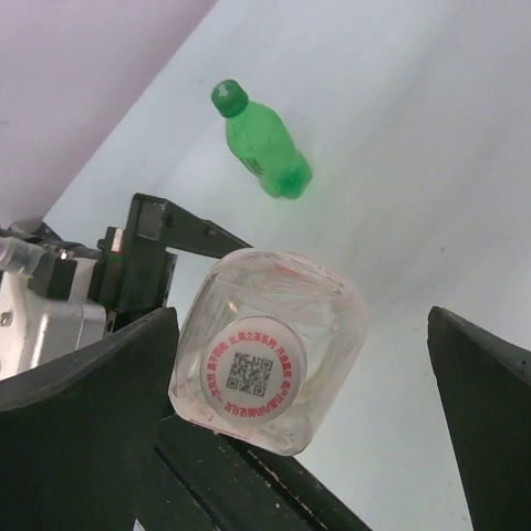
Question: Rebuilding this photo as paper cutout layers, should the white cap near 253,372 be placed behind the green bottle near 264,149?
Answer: no

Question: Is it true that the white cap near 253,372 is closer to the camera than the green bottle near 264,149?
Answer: yes

